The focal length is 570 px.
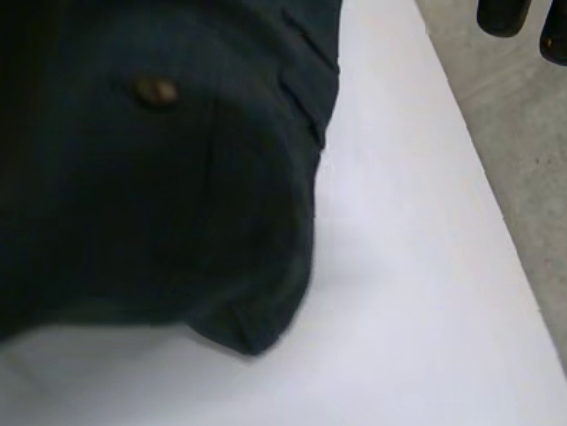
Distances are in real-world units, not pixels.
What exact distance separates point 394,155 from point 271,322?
222 mm

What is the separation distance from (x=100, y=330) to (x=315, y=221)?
151mm

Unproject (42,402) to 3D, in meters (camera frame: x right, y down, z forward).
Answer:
(-0.076, 0.060, 0.186)

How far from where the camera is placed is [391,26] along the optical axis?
57.1 centimetres

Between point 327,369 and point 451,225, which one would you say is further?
point 451,225

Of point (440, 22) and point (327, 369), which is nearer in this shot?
point (327, 369)

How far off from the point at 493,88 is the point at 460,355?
0.34 metres

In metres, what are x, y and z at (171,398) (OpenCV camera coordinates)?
(-0.042, 0.069, 0.219)

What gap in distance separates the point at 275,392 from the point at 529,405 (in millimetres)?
282

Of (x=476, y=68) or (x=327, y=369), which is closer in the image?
(x=327, y=369)

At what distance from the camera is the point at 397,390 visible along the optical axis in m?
0.32

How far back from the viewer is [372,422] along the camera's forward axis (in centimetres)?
29.4

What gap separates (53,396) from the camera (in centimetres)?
19.0

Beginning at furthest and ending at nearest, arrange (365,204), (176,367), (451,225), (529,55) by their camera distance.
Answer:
(529,55), (451,225), (365,204), (176,367)

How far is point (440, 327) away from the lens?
384 millimetres

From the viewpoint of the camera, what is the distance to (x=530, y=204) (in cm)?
56.8

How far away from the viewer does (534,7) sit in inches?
22.64

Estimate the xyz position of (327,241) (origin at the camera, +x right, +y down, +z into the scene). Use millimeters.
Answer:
(26, 17, 330)

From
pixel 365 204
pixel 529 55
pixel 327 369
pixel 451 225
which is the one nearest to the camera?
pixel 327 369

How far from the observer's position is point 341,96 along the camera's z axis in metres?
0.41

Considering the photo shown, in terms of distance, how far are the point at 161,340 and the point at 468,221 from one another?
0.36 metres

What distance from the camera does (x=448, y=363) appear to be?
37.5cm

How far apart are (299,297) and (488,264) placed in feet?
0.91
